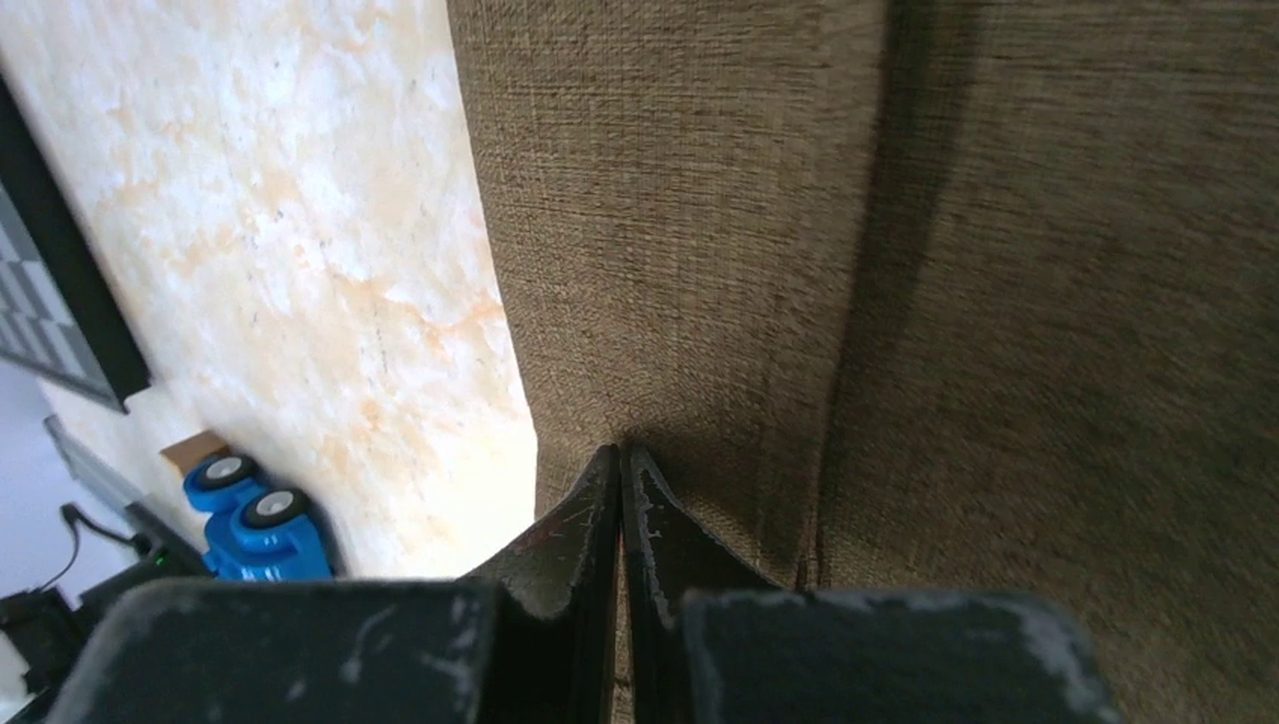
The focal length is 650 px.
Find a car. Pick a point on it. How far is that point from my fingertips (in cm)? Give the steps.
Where the fingertips would meet: at (622, 456), depth ~ 14.9 cm
Car: at (264, 539), depth ~ 28.0 cm
Forward = object depth - fingertip depth = 28.0 - 14.9 = 13.1 cm
Right of the fingertips ~ -15.9 cm
Down from the fingertips ~ 5.4 cm
Total distance = sqrt(forward**2 + right**2 + down**2) = sqrt(13.1**2 + (-15.9)**2 + 5.4**2) = 21.3 cm
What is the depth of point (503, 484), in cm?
19.7
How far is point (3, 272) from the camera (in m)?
0.388
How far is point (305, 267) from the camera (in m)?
0.214
